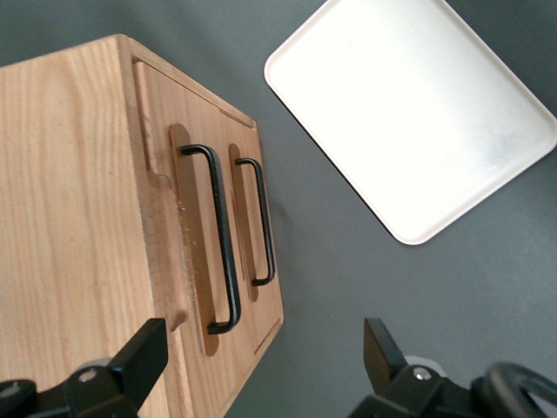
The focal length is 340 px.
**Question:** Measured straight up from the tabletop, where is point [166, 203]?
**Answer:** 30 cm

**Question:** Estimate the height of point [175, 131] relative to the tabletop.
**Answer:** 28 cm

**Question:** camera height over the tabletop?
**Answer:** 54 cm

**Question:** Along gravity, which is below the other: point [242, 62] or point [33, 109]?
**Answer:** point [242, 62]

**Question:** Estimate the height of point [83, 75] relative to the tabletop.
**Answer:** 33 cm

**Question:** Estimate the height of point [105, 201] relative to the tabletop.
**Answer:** 33 cm

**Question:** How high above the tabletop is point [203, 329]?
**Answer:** 28 cm

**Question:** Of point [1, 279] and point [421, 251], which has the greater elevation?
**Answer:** point [1, 279]

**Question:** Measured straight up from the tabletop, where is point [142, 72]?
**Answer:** 31 cm

